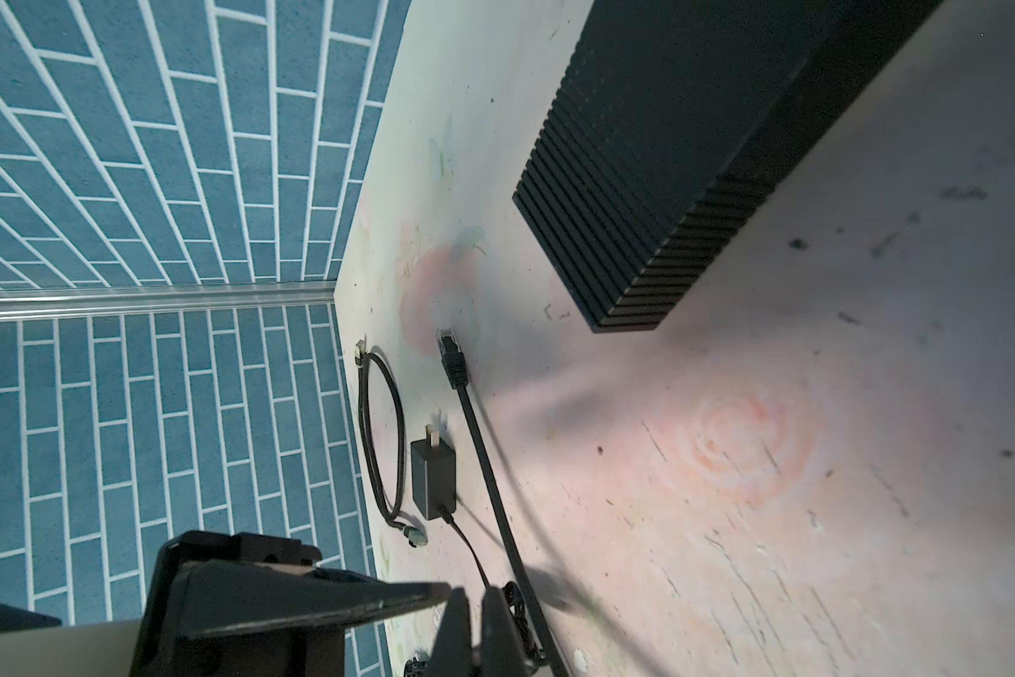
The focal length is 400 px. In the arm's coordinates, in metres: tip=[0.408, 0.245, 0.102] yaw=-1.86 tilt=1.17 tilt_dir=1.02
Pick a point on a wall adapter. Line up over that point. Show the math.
Wall adapter: pixel (431, 455)
Going straight down, the gripper lands at: (710, 519)
Gap right in the image ≈ -0.205 m
Gap up in the image ≈ -0.056 m (measured parallel to the ground, though from here the point appears above the landing spot)
Image right, in the arm's axes = (cos(yaw), sin(yaw)) = (cos(-1.86), sin(-1.86)) = (-0.285, -0.958)
Image up, in the arm's axes = (-sin(yaw), cos(yaw)) = (0.958, -0.285)
Move = gap right × image right + gap up × image up = -0.205 × (-0.285, -0.958) + (-0.056) × (0.958, -0.285) = (0.005, 0.212) m
Target = tip + move = (0.408, 0.245) + (0.005, 0.212) = (0.413, 0.457) m
Length of the move = √(0.005² + 0.212²) = 0.212 m
Lined up before the move (within 0.02 m)? 0.212 ≥ 0.02, so no
